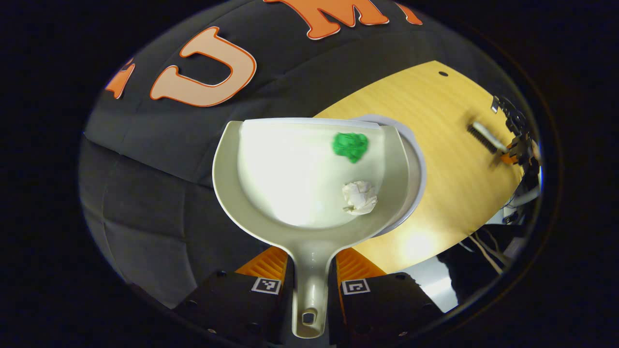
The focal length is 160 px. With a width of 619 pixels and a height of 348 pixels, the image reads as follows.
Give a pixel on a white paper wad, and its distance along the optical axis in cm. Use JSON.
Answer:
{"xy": [360, 196], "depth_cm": 13.9}

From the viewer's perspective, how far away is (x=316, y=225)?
14.1cm

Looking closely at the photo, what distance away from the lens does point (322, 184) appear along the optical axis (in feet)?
0.49

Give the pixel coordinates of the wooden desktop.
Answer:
(449, 145)

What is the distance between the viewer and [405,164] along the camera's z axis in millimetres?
120

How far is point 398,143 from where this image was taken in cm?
13.2

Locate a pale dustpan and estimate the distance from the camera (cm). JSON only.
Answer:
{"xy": [290, 179], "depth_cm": 15.0}

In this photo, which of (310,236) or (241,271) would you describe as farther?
(310,236)

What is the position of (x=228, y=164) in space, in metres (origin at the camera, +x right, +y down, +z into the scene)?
(-0.077, -0.013, 0.135)

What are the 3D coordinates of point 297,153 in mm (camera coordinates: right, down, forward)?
(-12, -26, 152)

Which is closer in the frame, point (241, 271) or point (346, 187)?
point (241, 271)

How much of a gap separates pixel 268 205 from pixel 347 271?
0.326 feet

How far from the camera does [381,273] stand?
0.07m

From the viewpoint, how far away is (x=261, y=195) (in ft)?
0.48

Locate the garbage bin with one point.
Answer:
(419, 169)

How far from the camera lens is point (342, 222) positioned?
141 millimetres

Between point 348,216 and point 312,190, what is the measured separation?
0.05 m

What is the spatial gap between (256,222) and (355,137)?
130mm

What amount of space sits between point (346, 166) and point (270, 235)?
0.10 metres

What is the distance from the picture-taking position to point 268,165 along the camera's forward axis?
0.15m

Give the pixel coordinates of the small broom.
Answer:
(485,137)

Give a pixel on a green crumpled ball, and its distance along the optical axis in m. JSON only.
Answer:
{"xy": [350, 146], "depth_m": 0.146}

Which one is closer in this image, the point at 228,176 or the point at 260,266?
the point at 260,266
